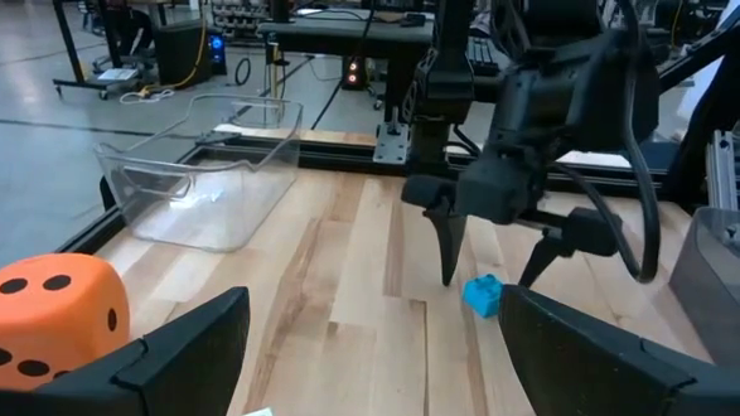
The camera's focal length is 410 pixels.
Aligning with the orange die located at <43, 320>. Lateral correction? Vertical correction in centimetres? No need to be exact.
20 cm left, then 9 cm down.
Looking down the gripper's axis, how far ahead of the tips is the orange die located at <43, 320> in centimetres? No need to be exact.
About 12 cm.
